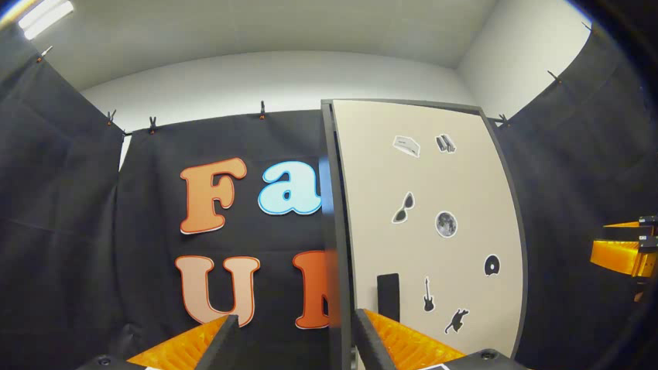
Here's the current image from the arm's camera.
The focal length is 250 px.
> For this image, determine the depth of the spot at pixel (x=180, y=270). Use inches.
28.3
> what is distance of the spot at pixel (x=227, y=180) to the camera
Use inches.
35.6
> Find the depth of the spot at pixel (x=332, y=114). Use inches.
20.1
> Has the spot at pixel (x=277, y=76) got more than 41 in of space between it and the camera? Reply YES or NO.
YES
> Please report how much more distance separates the camera from the spot at pixel (x=163, y=90) than from the spot at pixel (x=125, y=186). Use inches.
34.7
> What's the distance to the spot at pixel (x=375, y=210) from the camera position, in inches?
16.1
